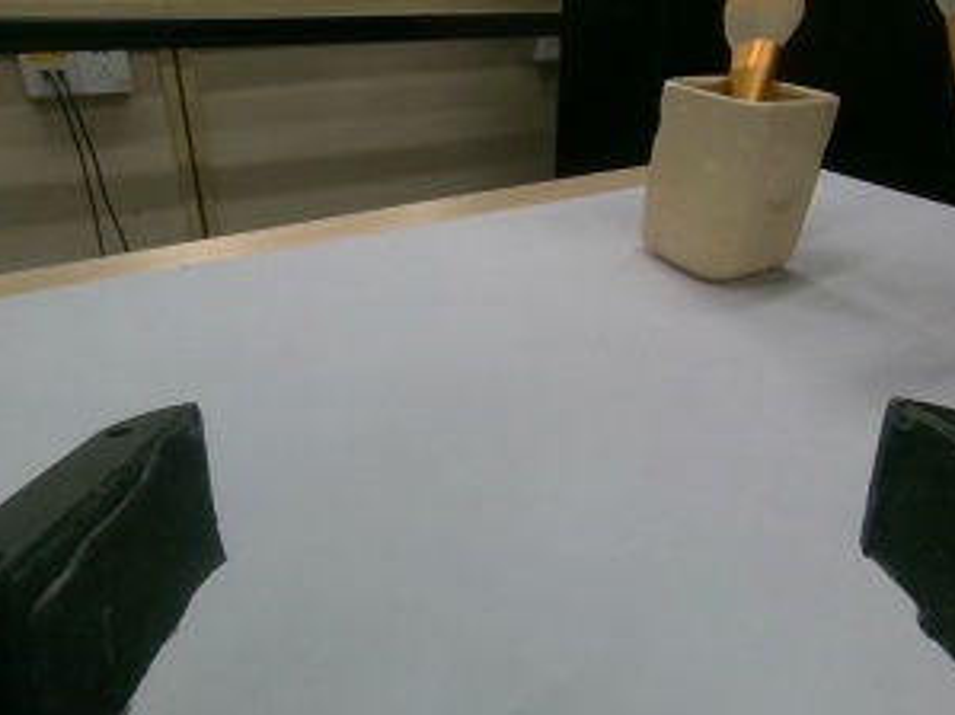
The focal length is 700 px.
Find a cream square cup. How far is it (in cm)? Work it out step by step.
Location: (739, 151)
Edge pixels: (717, 277), (750, 102)
Apparent size = sqrt((750 - 717)**2 + (277 - 102)**2) = 178 px
Actual size ~ 10.1 cm
Depth = focal length * actual size / apparent size = 700 * 10.1 / 178 = 39.7 cm
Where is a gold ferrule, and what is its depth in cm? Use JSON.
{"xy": [758, 52], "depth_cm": 39.8}
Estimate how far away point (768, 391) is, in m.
0.331
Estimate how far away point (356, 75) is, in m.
1.524
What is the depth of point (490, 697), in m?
0.191
